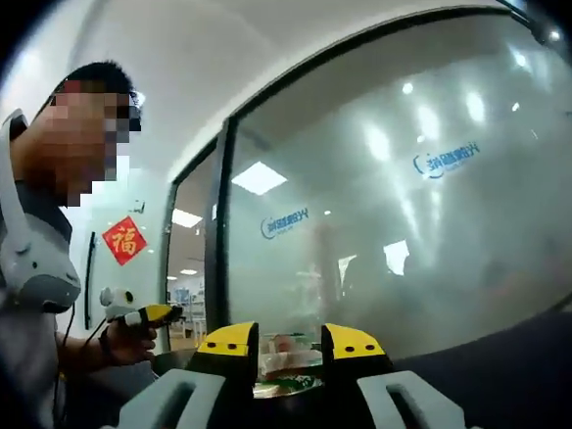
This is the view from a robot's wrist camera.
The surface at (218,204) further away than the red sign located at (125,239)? No
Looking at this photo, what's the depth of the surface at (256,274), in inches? About 33.1 inches
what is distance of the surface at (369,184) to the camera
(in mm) About 643 millimeters
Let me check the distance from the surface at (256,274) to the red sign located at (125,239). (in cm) About 132.9 centimeters
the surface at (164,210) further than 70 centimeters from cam Yes
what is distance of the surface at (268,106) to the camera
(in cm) About 123.0 centimeters
